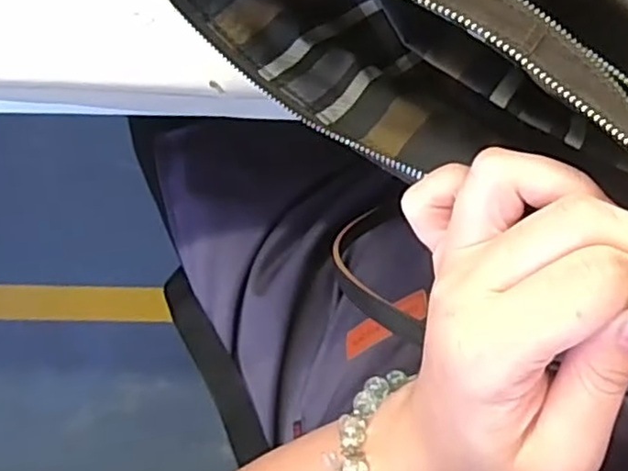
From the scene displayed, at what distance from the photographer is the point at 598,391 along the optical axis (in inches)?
6.66

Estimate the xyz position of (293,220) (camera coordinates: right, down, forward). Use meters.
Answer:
(-0.013, -0.012, 0.496)

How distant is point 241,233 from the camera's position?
20.22 inches

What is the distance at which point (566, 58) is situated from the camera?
17.5 cm

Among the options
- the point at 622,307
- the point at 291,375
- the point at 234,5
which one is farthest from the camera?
the point at 291,375

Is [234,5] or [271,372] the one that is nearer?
[234,5]

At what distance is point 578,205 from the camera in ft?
0.54

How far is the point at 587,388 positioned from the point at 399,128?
0.355 ft

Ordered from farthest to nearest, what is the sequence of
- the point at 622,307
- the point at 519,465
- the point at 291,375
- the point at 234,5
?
1. the point at 291,375
2. the point at 234,5
3. the point at 519,465
4. the point at 622,307

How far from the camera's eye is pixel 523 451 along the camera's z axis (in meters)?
0.18

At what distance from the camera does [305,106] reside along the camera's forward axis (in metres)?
0.24

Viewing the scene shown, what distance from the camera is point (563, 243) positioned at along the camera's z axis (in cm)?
16.6

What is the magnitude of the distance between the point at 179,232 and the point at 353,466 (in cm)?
35.2

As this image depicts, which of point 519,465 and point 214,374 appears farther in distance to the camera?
point 214,374

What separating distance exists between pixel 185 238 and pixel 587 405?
0.43 metres

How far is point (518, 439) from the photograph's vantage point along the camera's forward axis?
0.593 ft

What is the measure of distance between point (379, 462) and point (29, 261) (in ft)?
4.12

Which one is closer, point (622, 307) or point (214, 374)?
point (622, 307)

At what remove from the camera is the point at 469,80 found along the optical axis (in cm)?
20.7

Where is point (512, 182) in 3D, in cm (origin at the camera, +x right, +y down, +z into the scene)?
(5.5, -1.5, 17.9)

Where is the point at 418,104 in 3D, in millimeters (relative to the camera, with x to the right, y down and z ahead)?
(39, -48, 237)

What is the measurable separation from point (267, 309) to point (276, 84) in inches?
10.87

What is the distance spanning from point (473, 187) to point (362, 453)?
0.12 m
